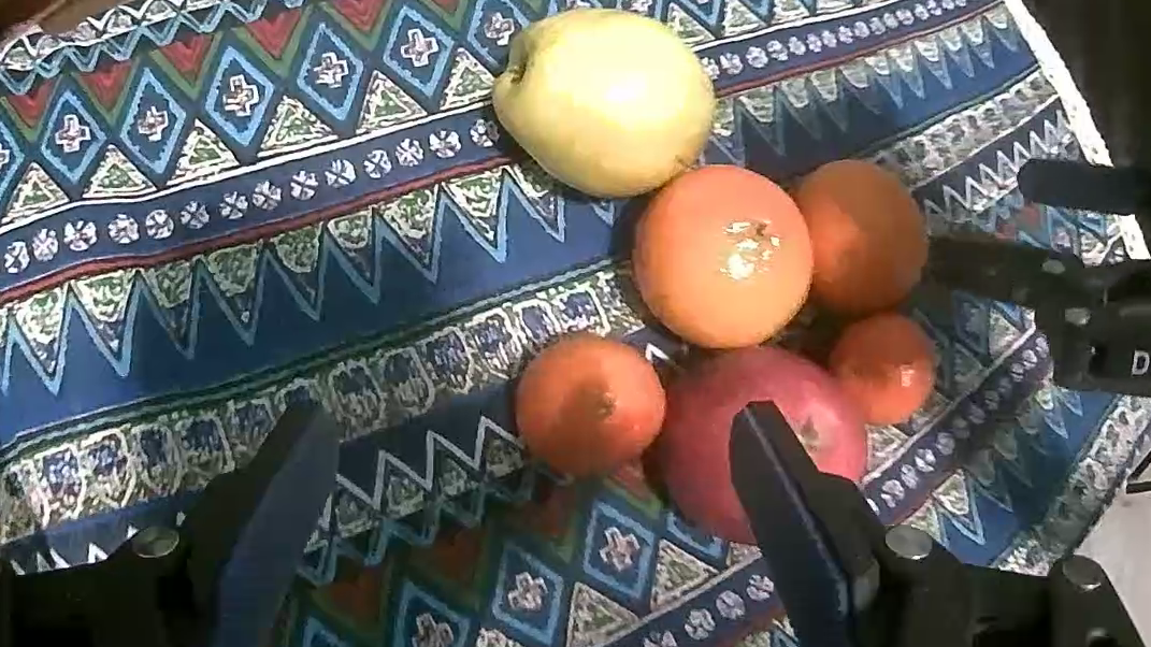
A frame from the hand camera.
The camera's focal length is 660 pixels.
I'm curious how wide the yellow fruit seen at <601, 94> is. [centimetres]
7.7 centimetres
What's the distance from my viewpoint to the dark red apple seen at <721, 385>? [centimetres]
20.1 centimetres
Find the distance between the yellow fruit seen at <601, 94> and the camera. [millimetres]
213 millimetres
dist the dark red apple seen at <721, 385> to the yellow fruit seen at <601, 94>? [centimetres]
10.2 centimetres
